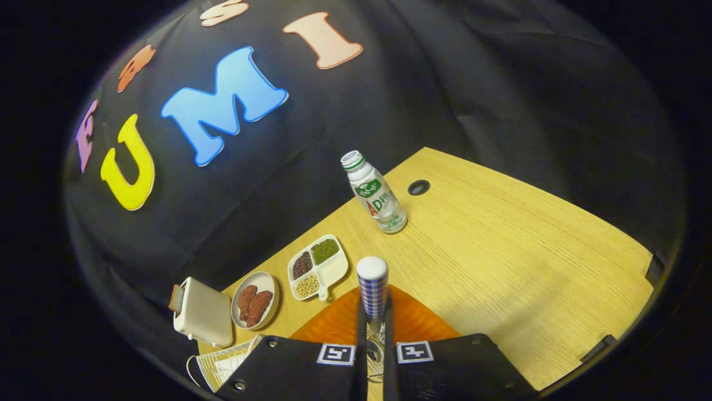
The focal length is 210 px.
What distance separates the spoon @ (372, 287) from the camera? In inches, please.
Approximately 3.3 inches.
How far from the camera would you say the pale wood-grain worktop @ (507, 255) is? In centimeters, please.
The camera is 26.1 centimeters from the pale wood-grain worktop @ (507, 255).
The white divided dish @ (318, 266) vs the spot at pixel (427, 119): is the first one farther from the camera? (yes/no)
No.
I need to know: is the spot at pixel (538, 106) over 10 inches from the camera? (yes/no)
Yes.
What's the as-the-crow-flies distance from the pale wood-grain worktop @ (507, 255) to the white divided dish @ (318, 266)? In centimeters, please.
About 37.1 centimeters apart.
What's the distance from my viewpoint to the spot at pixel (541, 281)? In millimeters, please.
I'd estimate 190 millimeters.
